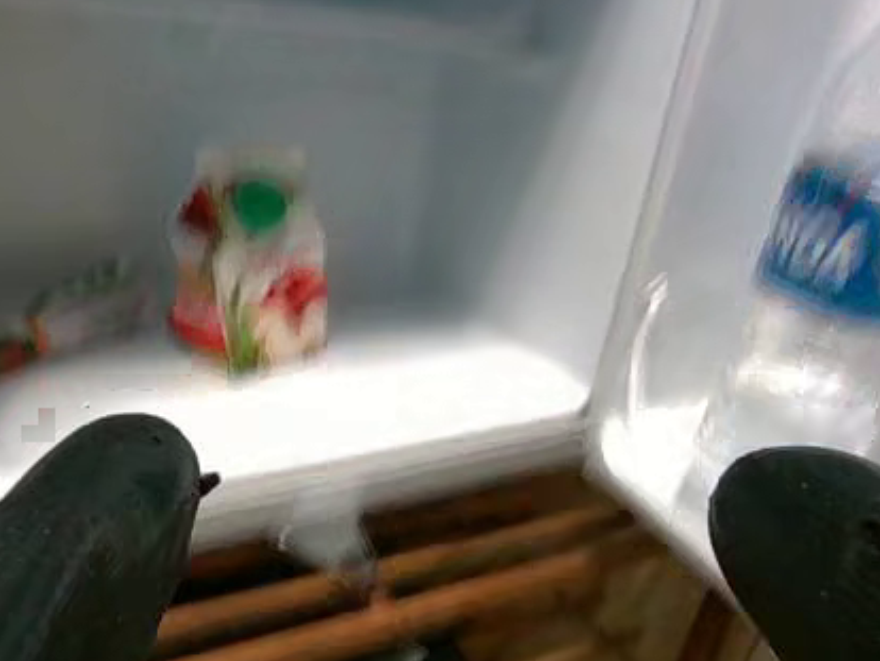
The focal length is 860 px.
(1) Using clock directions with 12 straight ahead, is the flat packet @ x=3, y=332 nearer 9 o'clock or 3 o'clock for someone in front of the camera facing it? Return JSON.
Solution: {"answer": "3 o'clock"}
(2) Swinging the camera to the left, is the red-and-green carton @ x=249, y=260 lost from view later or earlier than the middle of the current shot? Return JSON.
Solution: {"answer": "later"}
